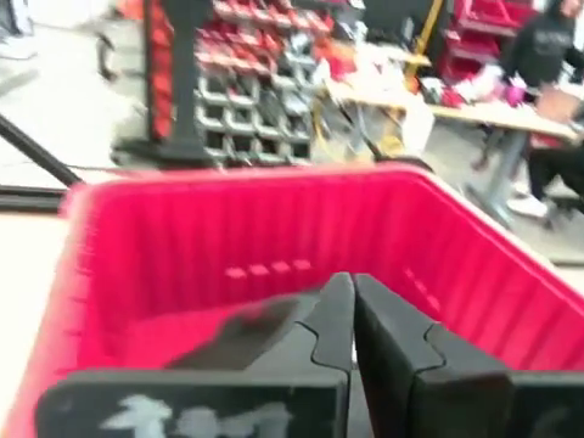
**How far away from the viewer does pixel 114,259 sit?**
0.44 metres.

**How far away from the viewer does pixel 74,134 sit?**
3.03 metres.

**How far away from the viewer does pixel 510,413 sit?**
0.03 metres.

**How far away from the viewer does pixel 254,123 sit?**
2.30 metres.

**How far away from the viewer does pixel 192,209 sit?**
0.47 metres.

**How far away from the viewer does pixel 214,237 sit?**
0.50 metres.

